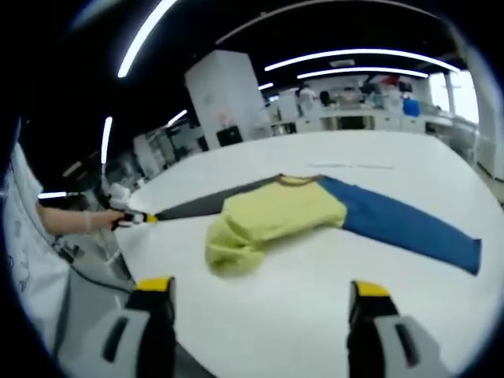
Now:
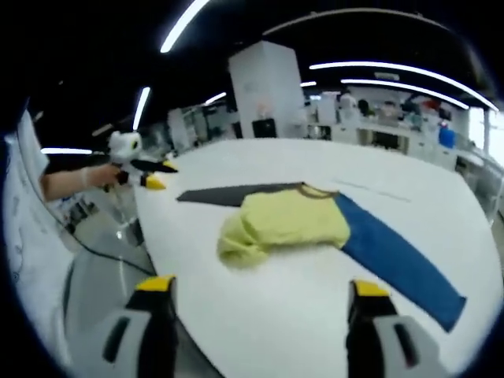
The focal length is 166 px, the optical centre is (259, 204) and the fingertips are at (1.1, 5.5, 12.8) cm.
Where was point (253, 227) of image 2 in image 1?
[241, 225]
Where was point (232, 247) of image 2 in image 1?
[221, 253]
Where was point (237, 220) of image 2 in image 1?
[221, 223]
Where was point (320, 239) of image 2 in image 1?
[316, 222]
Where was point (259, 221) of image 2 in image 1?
[246, 220]
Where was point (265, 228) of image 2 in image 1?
[254, 225]
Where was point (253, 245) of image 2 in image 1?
[246, 246]
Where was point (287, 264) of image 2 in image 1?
[287, 256]
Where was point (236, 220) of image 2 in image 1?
[220, 224]
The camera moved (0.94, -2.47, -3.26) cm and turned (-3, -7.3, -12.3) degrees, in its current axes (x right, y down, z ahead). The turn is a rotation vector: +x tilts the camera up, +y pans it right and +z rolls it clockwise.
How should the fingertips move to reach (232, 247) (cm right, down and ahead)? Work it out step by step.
In image 1: (221, 253)
Lens distortion: too large to triangulate
Depth by eye ≈ 29.0 cm
Right of the camera ≈ -4.9 cm
Down from the camera ≈ 7.8 cm
From the fingertips = (right, down, depth) - fingertips = (-4.9, 7.8, 29.0) - (1.1, 5.5, 12.8) = (-6.0, 2.3, 16.2) cm
If I closed now, would that point be between the fingertips? no
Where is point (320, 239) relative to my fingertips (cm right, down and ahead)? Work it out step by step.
In image 1: (316, 222)
Lens distortion: too large to triangulate
Depth by eye ≈ 29.2 cm
Right of the camera ≈ 11.6 cm
Down from the camera ≈ 6.6 cm
From the fingertips = (right, down, depth) - fingertips = (11.6, 6.6, 29.2) - (1.1, 5.5, 12.8) = (10.5, 1.1, 16.4) cm
If I closed now, would that point be between the fingertips? no
